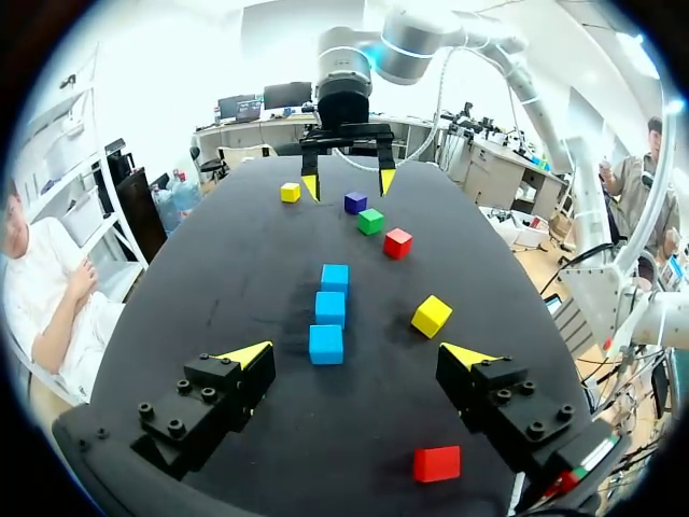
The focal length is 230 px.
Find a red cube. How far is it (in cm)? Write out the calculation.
Location: (398, 241)
Endpoints: (393, 258), (400, 230)
Apparent span = √((400 − 393)² + (258 − 230)²) = 29 px
Actual span ≈ 4.3 cm
Depth = focal length × actual span / apparent span = 230 × 4.3 / 29 = 34.1 cm
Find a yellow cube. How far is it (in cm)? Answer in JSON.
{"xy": [432, 315], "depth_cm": 22.7}
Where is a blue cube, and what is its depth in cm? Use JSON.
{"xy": [326, 350], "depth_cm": 19.3}
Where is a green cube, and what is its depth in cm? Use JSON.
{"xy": [371, 220], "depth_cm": 35.8}
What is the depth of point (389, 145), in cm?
28.9
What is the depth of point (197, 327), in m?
0.220
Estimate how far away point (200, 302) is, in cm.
24.8
